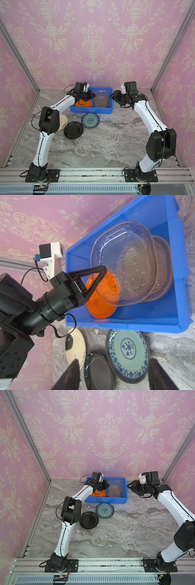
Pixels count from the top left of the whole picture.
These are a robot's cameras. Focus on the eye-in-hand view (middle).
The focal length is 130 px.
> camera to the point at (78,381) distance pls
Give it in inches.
3.8 in
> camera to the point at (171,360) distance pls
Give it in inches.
10.7 in
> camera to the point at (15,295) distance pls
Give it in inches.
9.7 in
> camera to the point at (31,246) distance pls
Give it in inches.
24.3 in
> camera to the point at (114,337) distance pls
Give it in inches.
15.7 in
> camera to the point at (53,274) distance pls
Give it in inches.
11.4 in
